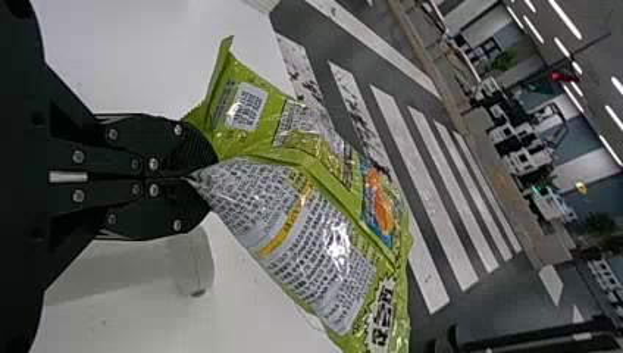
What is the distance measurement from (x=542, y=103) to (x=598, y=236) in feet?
15.611

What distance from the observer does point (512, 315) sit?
335.2cm

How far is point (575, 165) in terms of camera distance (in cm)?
1082.5

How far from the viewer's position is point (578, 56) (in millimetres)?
7266

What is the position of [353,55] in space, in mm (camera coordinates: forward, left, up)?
(3537, -409, 1332)

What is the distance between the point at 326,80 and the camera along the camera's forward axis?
2.718 metres

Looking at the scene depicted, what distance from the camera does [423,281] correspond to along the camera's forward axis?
229.5 cm

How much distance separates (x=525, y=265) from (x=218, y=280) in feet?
18.725

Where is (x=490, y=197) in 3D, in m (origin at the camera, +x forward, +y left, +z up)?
(5.221, -2.851, -0.374)

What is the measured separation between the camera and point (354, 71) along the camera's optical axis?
3.322 m

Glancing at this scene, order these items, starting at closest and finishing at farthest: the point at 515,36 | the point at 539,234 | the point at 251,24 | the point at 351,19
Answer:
1. the point at 251,24
2. the point at 351,19
3. the point at 539,234
4. the point at 515,36

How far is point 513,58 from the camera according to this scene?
454.90 inches

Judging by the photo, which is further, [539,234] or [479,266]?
[539,234]

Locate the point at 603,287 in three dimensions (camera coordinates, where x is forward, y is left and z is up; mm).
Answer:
(10200, -9220, -3620)

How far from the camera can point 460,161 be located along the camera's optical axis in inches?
194.65

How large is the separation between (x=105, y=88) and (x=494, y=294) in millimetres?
3775

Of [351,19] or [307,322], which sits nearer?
[307,322]

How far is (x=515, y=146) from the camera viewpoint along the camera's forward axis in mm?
7860

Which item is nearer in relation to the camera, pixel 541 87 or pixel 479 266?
pixel 479 266

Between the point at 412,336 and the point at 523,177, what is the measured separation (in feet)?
26.659

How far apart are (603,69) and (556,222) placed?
3597 mm

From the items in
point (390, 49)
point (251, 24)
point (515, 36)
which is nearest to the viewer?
point (251, 24)

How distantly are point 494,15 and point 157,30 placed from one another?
14.376 metres
